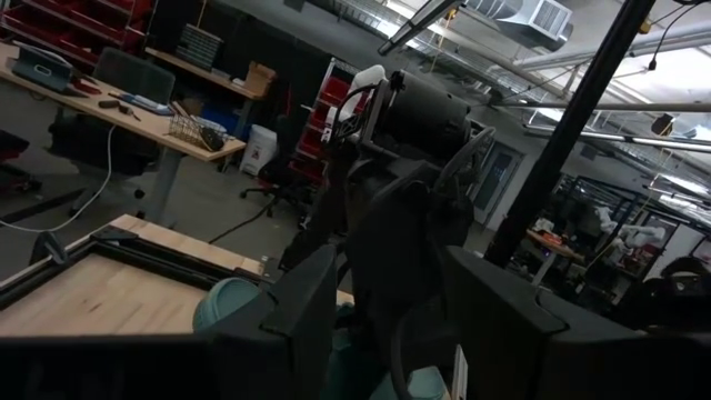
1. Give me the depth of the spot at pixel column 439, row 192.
0.19 m
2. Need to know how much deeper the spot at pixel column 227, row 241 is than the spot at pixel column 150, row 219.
0.46 m
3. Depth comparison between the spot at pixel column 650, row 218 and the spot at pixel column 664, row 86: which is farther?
the spot at pixel column 650, row 218
